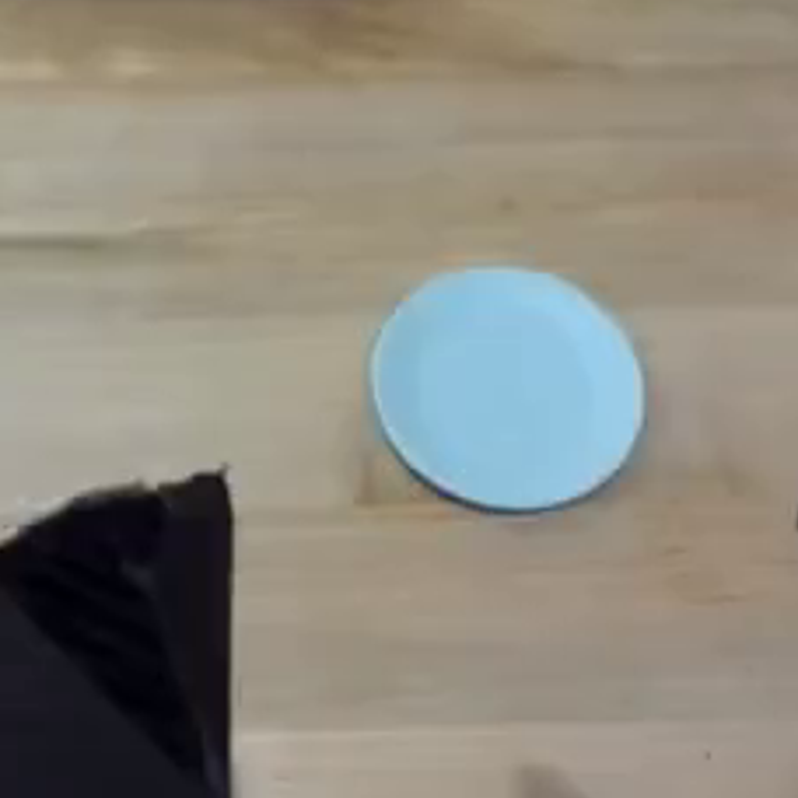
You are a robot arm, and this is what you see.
* **lens-to-small sky-blue round plate near (x=502, y=369) distance:** 547 mm
* **width (the small sky-blue round plate near (x=502, y=369)):** 114 mm
